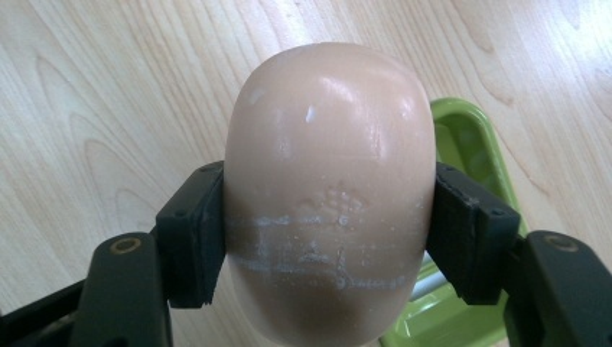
### Let me know the depth of the spot at pixel column 169, row 99.
~166 millimetres.

### Distance from the spot at pixel column 169, row 99 to the spot at pixel column 253, row 206?
~115 millimetres.

### distance from camera to the spot at pixel column 452, row 71?
~183 millimetres.

